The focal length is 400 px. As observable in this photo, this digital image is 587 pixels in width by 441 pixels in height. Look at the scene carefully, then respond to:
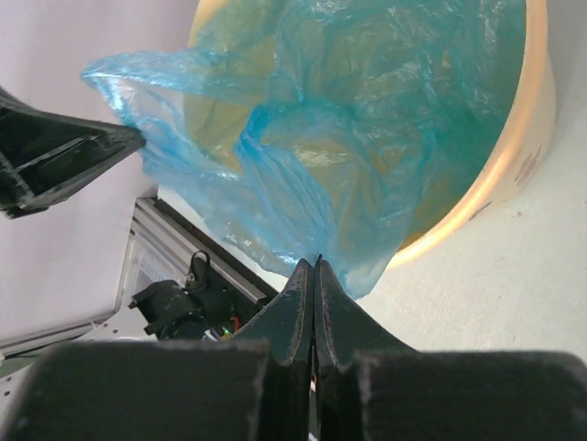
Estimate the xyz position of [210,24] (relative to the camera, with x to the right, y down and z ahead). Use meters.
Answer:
(-0.061, -0.144, 0.294)

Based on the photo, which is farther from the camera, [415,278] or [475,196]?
[415,278]

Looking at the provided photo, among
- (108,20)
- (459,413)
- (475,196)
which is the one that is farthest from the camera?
(108,20)

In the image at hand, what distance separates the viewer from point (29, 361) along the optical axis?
0.773 m

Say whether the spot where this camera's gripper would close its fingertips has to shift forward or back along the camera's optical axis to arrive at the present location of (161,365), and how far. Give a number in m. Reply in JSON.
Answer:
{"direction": "back", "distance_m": 0.117}

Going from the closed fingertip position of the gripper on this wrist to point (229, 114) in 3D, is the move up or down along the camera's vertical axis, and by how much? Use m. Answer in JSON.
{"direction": "up", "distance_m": 0.089}

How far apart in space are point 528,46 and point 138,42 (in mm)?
664

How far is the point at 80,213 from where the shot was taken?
2.447 feet

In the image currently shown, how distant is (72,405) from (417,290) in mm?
452

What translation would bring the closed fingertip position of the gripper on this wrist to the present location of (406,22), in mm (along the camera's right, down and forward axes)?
(61, -138, 87)

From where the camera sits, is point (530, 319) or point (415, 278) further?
point (415, 278)

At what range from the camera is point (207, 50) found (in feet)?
0.964

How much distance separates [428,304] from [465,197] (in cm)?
28.6

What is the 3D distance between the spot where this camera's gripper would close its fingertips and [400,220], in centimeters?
7.3

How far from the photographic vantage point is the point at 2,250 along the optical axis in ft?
2.231

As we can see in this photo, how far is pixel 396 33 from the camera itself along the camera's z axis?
0.240 metres

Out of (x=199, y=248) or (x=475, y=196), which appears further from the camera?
(x=199, y=248)

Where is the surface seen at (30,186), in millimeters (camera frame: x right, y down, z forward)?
(-175, -23, 273)

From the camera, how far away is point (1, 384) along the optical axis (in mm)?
468

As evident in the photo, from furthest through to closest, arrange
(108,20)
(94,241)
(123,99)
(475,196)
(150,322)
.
1. (94,241)
2. (108,20)
3. (150,322)
4. (123,99)
5. (475,196)

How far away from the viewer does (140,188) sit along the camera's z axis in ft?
2.665

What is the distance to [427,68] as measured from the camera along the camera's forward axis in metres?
0.233

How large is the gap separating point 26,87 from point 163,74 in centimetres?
45.6

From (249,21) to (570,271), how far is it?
13.93 inches

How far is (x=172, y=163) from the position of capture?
0.270 m

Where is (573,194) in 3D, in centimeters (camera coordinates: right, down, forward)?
(25.7, -2.4, 34.5)

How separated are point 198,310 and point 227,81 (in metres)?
0.379
